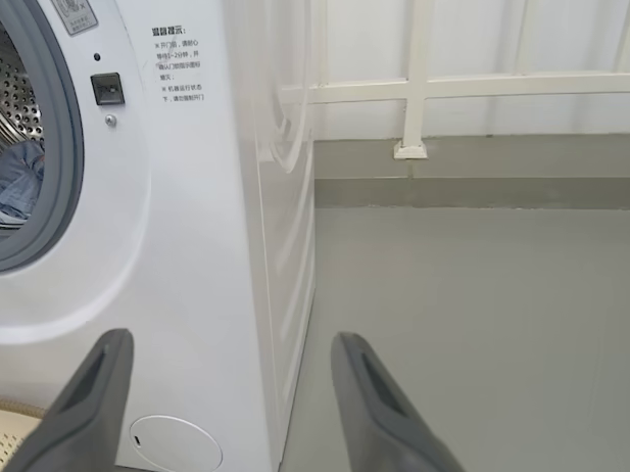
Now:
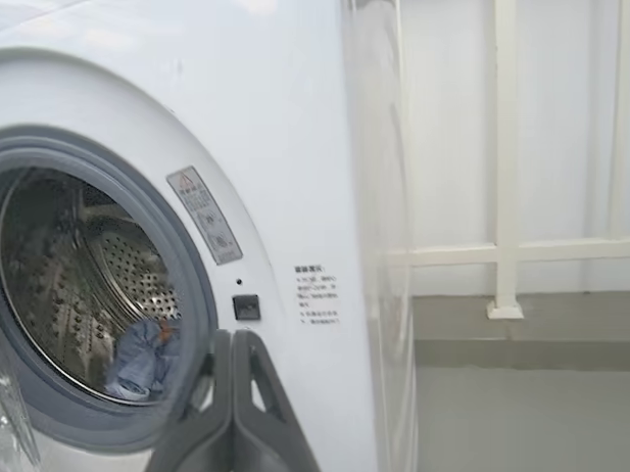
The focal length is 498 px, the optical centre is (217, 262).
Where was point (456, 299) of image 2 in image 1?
[366, 143]
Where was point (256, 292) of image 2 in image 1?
[117, 70]
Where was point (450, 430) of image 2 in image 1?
[346, 261]
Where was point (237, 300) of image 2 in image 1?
[96, 81]
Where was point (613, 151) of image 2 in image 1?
out of view
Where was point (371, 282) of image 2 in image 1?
[241, 53]
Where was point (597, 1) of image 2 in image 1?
out of view
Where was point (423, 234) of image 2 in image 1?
[337, 71]
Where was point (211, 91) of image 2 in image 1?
out of view
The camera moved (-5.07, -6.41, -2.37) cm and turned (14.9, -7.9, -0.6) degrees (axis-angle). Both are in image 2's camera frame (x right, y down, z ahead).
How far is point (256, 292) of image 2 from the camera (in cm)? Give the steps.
Same point in image 1: (117, 70)
Lens distortion: small
With the camera's turn undone = (117, 70) rotated by (-14.9, 7.9, 0.6) degrees = (192, 210)
Shift in y = 210 - 292 = -82 px
Pixels from centre = 210 - 262 = -52 px
Depth = (focal length * move down - pixels from centre * move ahead) / shift = (498 * (-6.41) - (-52) * (-2.37)) / (-82) = (-3192.18 - 123.24) / (-82) = -3315.42 / (-82) = 40.4 cm
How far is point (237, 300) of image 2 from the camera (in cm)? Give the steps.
Same point in image 1: (96, 81)
Lens distortion: small
With the camera's turn undone = (96, 81) rotated by (-14.9, 7.9, 0.6) degrees = (173, 220)
Shift in y = 220 - 300 = -80 px
Pixels from centre = 220 - 262 = -42 px
Depth = (focal length * move down - pixels from centre * move ahead) / shift = (498 * (-6.41) - (-42) * (-2.37)) / (-80) = (-3192.18 - 99.54) / (-80) = -3291.72 / (-80) = 41.1 cm
